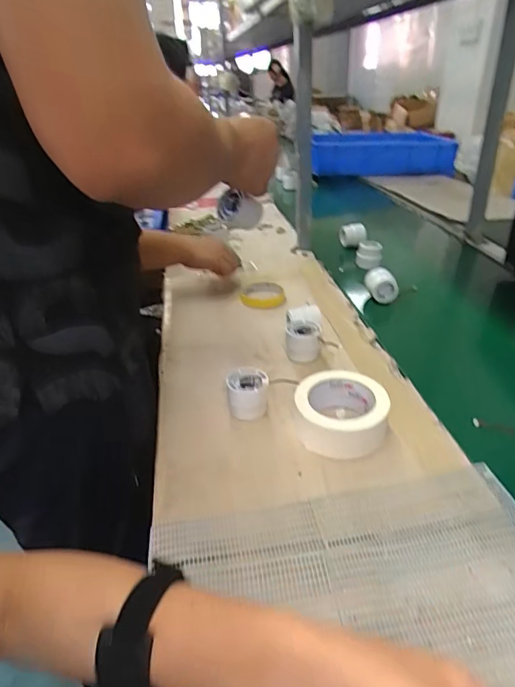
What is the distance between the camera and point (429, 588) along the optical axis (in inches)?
15.36

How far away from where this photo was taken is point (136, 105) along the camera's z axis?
11.08 inches

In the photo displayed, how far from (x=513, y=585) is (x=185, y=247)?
2.286 feet

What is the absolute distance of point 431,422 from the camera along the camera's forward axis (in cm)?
56.1

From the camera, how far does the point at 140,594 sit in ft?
0.910

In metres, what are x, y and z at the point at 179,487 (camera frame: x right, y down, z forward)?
(-0.084, 0.156, 0.494)

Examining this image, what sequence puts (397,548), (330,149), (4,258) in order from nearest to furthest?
1. (4,258)
2. (397,548)
3. (330,149)

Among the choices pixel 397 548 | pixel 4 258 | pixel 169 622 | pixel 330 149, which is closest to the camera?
pixel 169 622

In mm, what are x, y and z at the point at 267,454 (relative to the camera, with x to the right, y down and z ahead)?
(11, 129, 531)

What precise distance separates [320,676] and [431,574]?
22.1 centimetres

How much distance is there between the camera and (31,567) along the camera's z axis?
0.297m

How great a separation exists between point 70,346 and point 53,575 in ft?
0.672

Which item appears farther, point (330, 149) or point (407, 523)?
point (330, 149)

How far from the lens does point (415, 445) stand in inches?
20.89

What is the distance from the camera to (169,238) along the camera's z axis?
0.834 metres

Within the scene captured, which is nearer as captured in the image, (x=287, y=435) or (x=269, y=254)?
(x=287, y=435)

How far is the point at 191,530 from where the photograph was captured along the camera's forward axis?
443mm

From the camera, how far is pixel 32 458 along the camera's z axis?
1.544ft

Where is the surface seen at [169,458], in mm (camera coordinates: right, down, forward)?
(-101, 133, 526)

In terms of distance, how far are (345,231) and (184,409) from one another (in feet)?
2.259

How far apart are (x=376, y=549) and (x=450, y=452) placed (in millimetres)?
157

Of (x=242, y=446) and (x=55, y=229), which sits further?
(x=242, y=446)

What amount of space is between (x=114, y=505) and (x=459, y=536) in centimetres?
36.9
